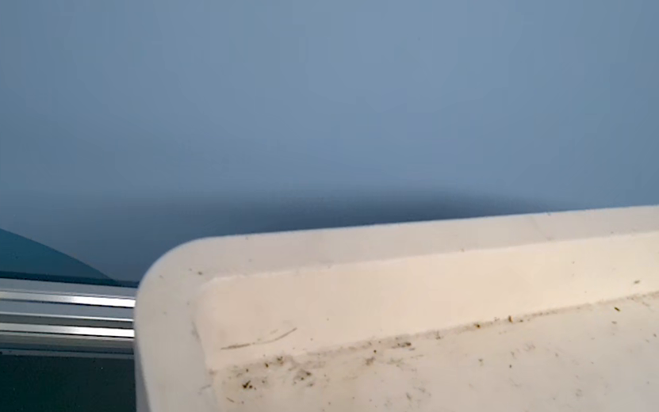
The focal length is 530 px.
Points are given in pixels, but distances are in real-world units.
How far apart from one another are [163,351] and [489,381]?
113 millimetres

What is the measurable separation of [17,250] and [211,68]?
18.9 centimetres

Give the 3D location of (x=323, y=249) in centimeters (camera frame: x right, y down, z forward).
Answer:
(-0.2, 1.4, 16.5)

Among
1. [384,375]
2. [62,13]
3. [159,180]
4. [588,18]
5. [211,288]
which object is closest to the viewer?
[211,288]

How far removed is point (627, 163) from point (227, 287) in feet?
1.157

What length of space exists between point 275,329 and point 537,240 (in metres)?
0.099

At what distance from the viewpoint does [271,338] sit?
0.543 feet

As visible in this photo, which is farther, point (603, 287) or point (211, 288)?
point (603, 287)

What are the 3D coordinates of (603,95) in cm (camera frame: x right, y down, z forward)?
(18.0, -6.4, 36.2)

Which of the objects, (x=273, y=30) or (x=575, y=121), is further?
(x=575, y=121)

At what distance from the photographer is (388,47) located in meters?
0.333

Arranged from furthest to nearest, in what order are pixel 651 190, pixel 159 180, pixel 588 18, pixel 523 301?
pixel 651 190, pixel 159 180, pixel 588 18, pixel 523 301

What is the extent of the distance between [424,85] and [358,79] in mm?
42

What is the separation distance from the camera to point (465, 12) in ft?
1.066

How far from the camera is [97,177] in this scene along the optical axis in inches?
14.14

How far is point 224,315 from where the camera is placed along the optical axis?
155 millimetres

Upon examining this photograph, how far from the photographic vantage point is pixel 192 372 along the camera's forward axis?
130 mm

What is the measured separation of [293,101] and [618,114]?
0.219 metres

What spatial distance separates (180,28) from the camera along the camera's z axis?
31.5 centimetres

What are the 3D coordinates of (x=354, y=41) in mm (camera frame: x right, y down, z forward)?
(15, -84, 329)

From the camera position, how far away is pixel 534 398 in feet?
0.588

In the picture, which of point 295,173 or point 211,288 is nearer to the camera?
point 211,288

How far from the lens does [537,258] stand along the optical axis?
19.4cm
